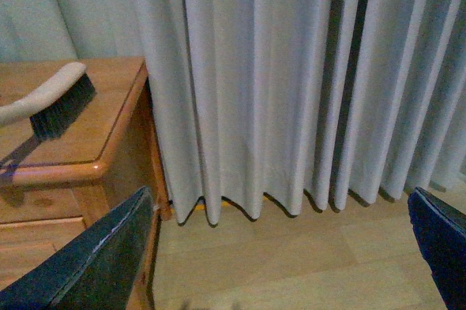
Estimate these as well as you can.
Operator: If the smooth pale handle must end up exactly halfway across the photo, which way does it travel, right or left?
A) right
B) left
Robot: A)
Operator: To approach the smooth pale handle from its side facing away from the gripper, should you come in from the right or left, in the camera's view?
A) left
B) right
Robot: A)
